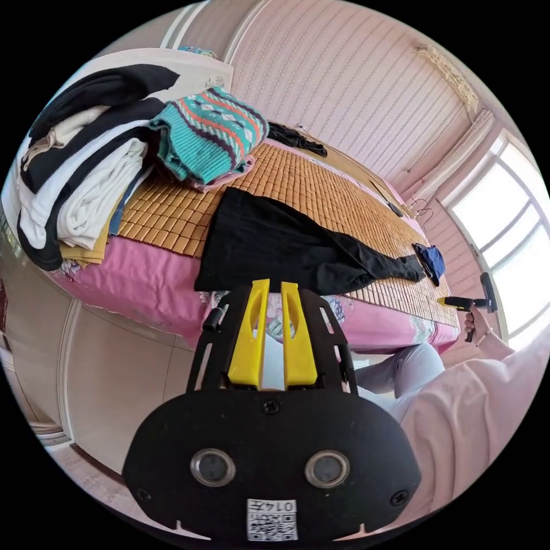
Query: Depth to pixel (x=202, y=175), please. Use cm.
Result: roughly 30.9 centimeters
Query: Distance from camera to pixel (x=380, y=187) minus distance to pixel (x=274, y=207): what is it (cm)?
Result: roughly 91.3 centimeters
Query: depth of pixel (x=251, y=234)
Use cm.
Result: roughly 38.3 centimeters
Query: State how much farther from the camera pixel (x=407, y=211) is than pixel (x=180, y=222). Use cm.
Result: roughly 101.4 centimeters
Query: Depth reading at pixel (x=356, y=277) (cm)?
Result: roughly 44.3 centimeters
